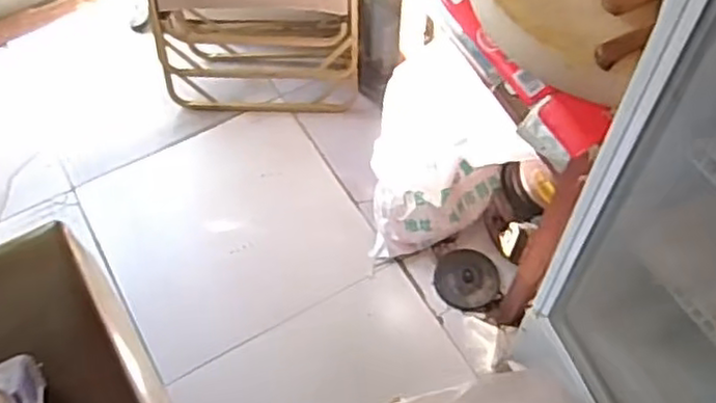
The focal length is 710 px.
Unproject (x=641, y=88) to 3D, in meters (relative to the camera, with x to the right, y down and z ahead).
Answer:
(0.294, -0.116, 0.733)

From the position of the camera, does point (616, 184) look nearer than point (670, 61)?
No

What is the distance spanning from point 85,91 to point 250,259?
2.178 ft

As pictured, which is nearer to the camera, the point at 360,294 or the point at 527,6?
the point at 527,6

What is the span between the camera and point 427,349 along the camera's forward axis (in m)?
1.59

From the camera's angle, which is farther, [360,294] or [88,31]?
[88,31]

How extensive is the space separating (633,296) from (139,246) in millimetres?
1142

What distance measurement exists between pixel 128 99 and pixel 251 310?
0.68 m

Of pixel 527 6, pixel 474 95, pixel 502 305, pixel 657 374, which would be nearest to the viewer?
pixel 527 6

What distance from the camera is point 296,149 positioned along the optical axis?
185.3 centimetres

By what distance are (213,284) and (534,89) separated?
3.262ft

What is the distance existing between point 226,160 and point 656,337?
1.15 meters

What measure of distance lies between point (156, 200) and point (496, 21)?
43.65 inches

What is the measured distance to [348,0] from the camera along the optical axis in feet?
5.52

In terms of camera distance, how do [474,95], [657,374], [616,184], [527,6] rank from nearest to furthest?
[616,184] < [527,6] < [657,374] < [474,95]

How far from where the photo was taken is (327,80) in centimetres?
188.8

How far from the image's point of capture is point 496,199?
1.57 m

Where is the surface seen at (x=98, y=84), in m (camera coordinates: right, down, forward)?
(-0.705, -0.317, 1.922)

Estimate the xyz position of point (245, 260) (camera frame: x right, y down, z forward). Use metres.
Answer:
(-0.275, 0.143, 1.733)

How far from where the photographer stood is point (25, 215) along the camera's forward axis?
1762 millimetres

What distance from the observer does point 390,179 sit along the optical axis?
1559 mm

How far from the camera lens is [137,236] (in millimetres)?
1747

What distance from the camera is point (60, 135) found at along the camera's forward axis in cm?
183.4
